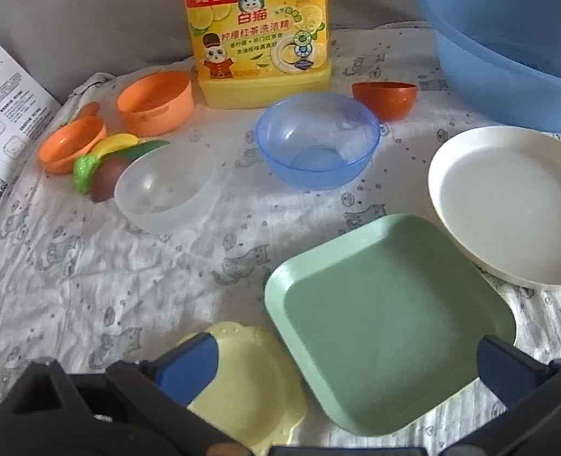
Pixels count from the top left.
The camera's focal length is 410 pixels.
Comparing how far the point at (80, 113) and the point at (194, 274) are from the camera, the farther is the point at (80, 113).
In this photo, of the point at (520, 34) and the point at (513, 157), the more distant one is the point at (520, 34).
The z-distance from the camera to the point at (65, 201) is 393mm.
